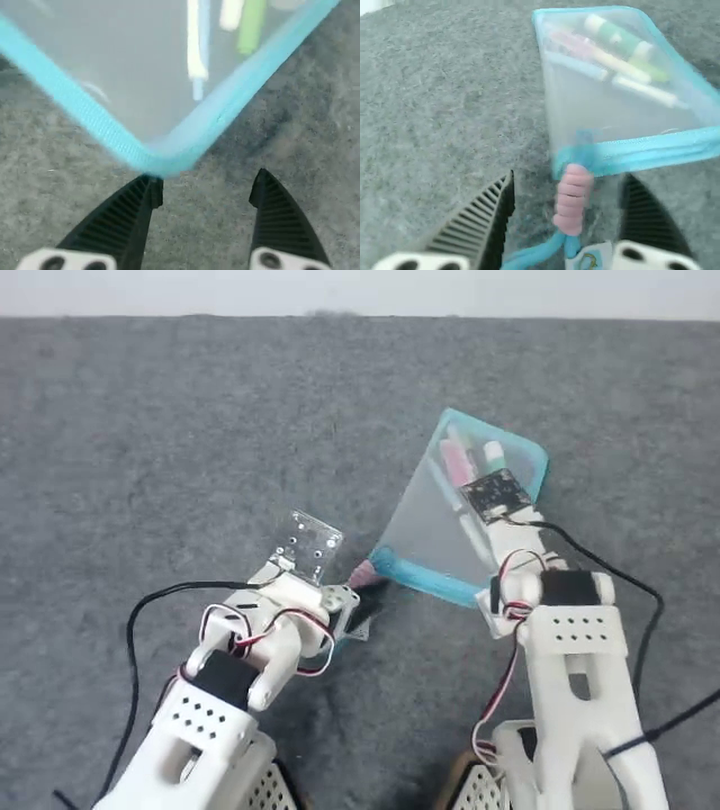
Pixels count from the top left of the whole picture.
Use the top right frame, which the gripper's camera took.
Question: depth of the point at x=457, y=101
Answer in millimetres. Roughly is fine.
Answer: 230 mm

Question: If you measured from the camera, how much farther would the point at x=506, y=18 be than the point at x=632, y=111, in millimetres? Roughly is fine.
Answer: 64 mm

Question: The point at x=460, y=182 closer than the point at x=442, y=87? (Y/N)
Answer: Y

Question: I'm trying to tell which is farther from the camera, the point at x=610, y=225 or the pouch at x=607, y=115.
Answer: the pouch at x=607, y=115

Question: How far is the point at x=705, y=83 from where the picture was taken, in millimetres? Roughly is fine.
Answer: 211 mm

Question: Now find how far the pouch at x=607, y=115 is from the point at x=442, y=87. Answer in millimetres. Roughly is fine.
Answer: 153 mm

